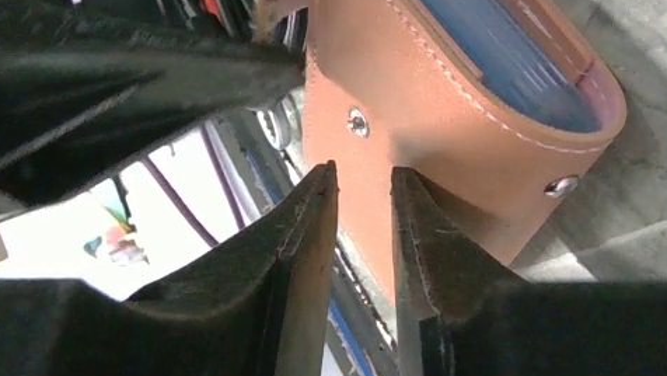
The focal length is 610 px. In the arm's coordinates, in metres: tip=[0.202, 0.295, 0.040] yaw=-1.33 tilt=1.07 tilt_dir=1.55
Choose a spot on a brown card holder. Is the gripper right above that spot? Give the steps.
Brown card holder: pixel (402, 108)
Where the gripper would land: (462, 140)
Gap right in the picture ≈ 0.007 m, after correcting for the viewing angle (in raw pixels, the point is left of the landing spot)
Gap up in the picture ≈ 0.025 m
Picture right, in the arm's axes = (cos(yaw), sin(yaw)) = (cos(-1.33), sin(-1.33)) = (0.238, -0.971)
Picture up, in the arm's axes = (-sin(yaw), cos(yaw)) = (0.971, 0.238)
Move = gap right · picture right + gap up · picture up = 0.007 · (0.238, -0.971) + 0.025 · (0.971, 0.238) = (0.026, -0.001) m
Goal = tip + move = (0.202, 0.295) + (0.026, -0.001) = (0.228, 0.294) m
Length of the move = √(0.026² + (-0.001)²) = 0.026 m
Lined up (within 0.02 m)? 0.026 ≥ 0.02, so no
